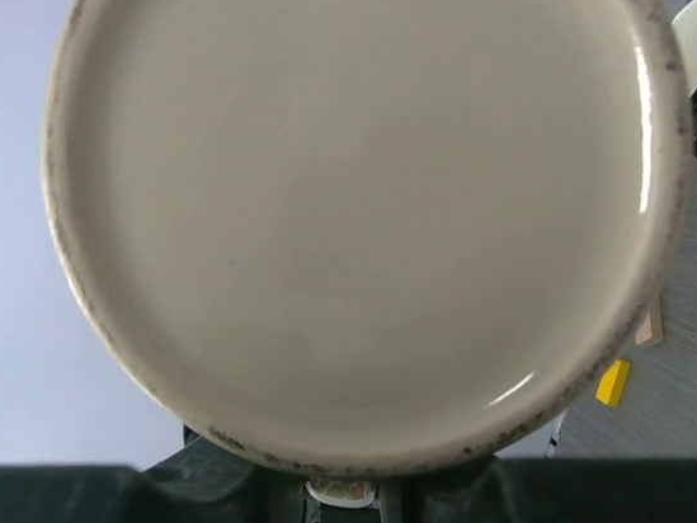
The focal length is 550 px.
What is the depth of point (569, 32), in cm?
7.5
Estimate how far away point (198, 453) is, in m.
0.08
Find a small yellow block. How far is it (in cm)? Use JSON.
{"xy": [615, 387], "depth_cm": 58.7}
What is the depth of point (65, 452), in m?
0.72
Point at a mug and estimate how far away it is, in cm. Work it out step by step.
Pixel: (365, 196)
Edge pixels: (53, 236), (677, 236)
Size in pixels = 677 − 53 = 624 px
Real size ≈ 8.8 cm
Depth = focal length × real size ÷ size in pixels = 550 × 8.8 ÷ 624 = 7.8 cm
